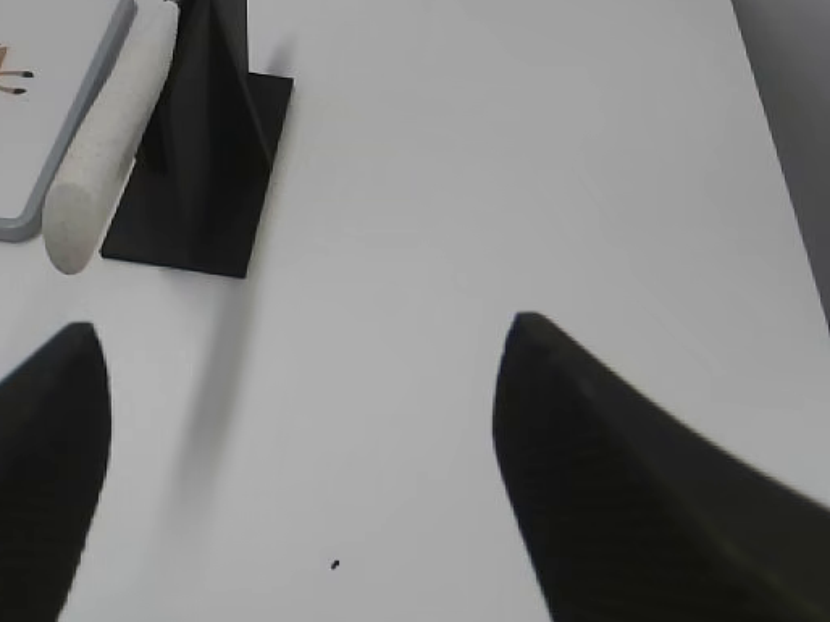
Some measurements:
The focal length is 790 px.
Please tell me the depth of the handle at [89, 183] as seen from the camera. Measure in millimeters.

Around 258 millimeters

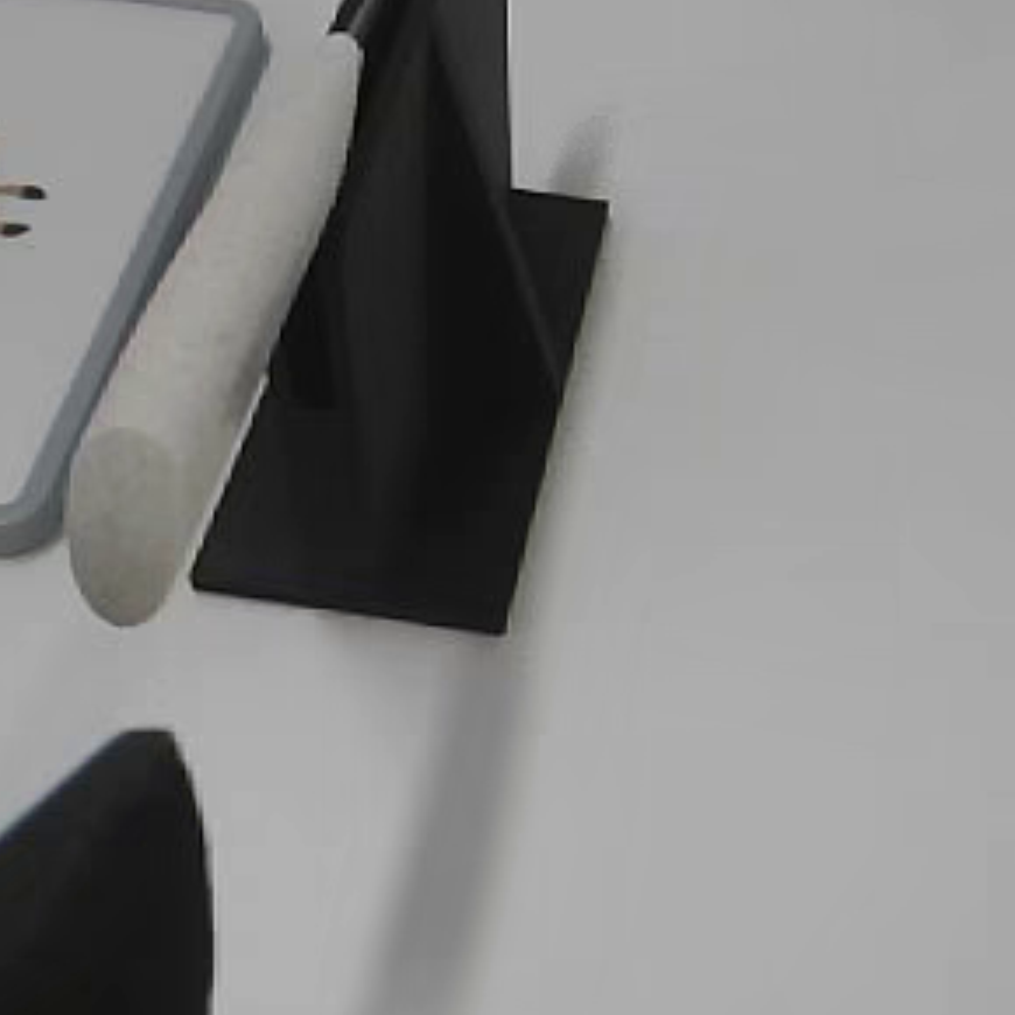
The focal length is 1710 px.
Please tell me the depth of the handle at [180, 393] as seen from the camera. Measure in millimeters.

Around 263 millimeters

